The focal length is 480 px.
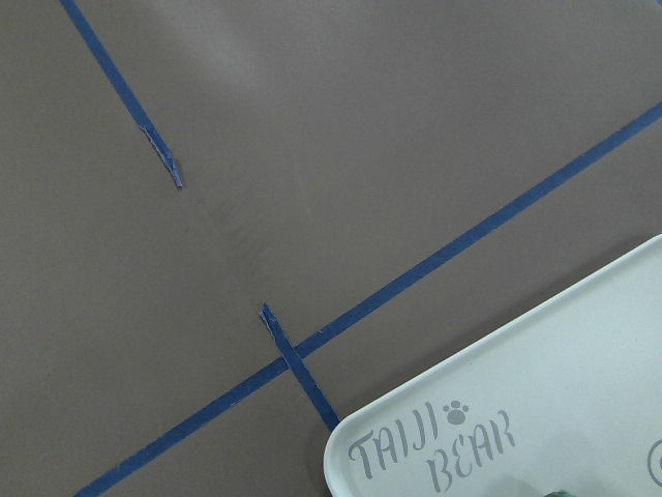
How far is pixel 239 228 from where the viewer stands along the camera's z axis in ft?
1.134

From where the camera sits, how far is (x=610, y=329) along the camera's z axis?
330 mm

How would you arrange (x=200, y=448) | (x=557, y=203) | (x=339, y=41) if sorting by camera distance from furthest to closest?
(x=339, y=41) → (x=557, y=203) → (x=200, y=448)

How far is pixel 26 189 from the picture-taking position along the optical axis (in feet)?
1.149

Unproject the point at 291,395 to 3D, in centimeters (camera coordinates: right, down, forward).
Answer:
(-2.7, 9.7, 32.4)

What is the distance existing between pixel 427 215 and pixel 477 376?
0.116 meters

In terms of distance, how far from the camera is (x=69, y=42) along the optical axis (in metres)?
0.373

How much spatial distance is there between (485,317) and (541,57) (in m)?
0.207

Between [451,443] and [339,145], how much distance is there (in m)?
0.221

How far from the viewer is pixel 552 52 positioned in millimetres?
372

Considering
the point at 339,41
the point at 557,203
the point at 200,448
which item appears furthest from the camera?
the point at 339,41

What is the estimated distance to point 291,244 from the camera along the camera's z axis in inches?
13.53

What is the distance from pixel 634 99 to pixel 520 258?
0.511 ft

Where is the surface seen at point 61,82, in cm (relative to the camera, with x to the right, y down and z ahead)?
(-20.6, -12.9, 36.6)

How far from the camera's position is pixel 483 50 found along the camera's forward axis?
37.2 centimetres

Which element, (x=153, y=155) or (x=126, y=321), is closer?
(x=126, y=321)

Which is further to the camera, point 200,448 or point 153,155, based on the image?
point 153,155

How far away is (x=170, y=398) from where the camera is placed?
0.324 metres

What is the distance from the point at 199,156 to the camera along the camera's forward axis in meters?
0.356

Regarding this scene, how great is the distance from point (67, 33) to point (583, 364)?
453 millimetres

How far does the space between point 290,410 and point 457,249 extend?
0.161 m

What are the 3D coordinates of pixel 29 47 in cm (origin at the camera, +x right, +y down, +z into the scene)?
(-23.5, -15.9, 37.2)

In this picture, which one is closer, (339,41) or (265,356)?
(265,356)
